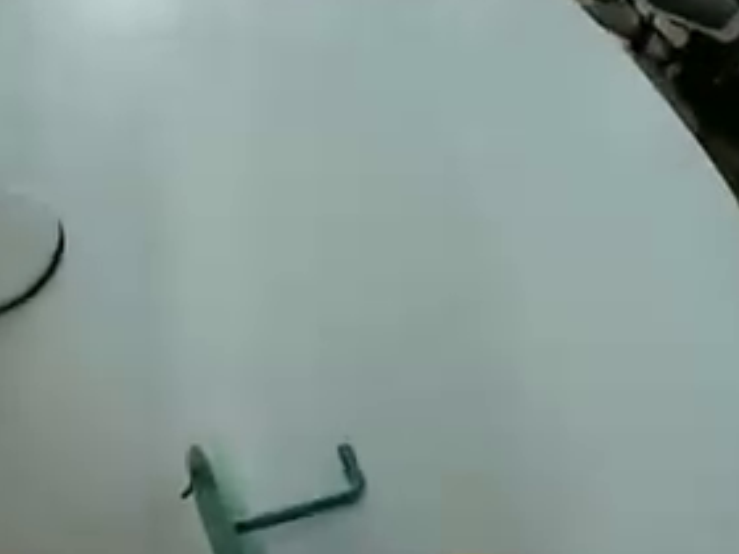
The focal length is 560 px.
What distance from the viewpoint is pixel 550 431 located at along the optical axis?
0.155 m

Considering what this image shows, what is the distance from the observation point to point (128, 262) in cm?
16.1

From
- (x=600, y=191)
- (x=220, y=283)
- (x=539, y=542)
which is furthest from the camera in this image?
(x=600, y=191)

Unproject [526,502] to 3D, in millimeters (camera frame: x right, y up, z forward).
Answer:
(46, -60, 142)

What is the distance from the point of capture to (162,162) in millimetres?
186

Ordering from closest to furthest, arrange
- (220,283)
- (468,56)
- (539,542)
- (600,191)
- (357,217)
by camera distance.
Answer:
1. (539,542)
2. (220,283)
3. (357,217)
4. (600,191)
5. (468,56)

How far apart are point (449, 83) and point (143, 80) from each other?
132 millimetres

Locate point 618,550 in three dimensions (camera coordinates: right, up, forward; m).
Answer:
(0.078, -0.076, 0.139)

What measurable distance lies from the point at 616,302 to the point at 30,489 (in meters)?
0.194

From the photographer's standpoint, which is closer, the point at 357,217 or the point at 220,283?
the point at 220,283

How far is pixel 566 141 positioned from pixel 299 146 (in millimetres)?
117

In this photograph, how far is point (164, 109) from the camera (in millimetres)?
201

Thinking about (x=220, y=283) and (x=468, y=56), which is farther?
(x=468, y=56)

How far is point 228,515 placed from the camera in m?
0.121

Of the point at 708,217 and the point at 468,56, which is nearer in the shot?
the point at 708,217

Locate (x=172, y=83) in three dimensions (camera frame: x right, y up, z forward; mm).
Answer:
(-78, 82, 211)

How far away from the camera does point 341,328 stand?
16.2 cm

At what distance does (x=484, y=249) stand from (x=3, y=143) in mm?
186

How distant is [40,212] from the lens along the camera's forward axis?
16.5 cm

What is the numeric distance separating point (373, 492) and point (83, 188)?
0.138m

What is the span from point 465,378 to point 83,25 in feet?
0.781

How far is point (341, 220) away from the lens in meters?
0.183

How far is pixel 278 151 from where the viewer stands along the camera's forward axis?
7.73 inches
